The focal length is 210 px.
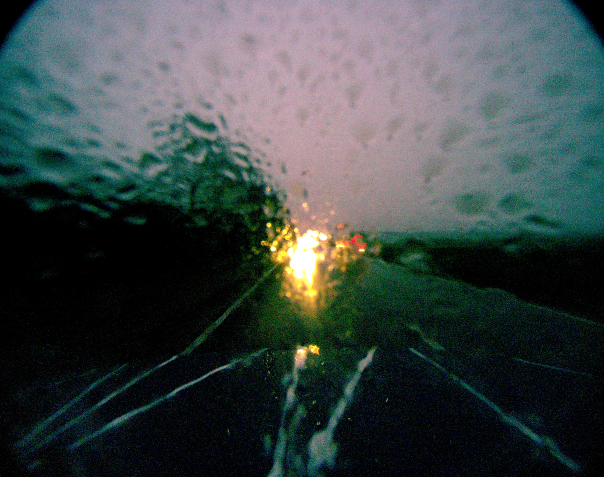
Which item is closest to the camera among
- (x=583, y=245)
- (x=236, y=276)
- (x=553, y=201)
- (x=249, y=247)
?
(x=553, y=201)

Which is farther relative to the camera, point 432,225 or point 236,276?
point 236,276

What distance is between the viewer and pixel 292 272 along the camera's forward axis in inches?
419

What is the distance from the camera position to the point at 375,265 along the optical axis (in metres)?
13.1

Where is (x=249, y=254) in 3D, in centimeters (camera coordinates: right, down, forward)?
(-687, 174, 2718)

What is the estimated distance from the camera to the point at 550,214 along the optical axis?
1702 millimetres

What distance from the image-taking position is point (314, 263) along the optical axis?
1399cm

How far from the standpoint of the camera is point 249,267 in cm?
1453

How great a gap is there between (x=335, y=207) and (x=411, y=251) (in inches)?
1470

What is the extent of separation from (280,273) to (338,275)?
284cm

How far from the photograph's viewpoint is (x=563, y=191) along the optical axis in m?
1.70

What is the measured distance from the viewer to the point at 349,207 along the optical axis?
2.58 meters

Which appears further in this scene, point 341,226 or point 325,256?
point 325,256

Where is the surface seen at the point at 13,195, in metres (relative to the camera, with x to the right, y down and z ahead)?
(-11.13, -1.75, 8.16)

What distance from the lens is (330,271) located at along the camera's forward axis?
10.4 metres

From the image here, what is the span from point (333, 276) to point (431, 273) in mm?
5202

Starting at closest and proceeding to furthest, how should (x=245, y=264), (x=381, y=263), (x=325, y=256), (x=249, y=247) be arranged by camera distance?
(x=381, y=263)
(x=245, y=264)
(x=325, y=256)
(x=249, y=247)

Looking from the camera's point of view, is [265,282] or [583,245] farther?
[583,245]

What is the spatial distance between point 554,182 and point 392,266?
38.0 ft

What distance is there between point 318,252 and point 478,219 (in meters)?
22.2

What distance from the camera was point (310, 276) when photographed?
933 cm

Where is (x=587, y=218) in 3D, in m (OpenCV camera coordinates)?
(2.07, -0.16, 1.54)

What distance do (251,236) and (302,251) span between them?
36.4ft
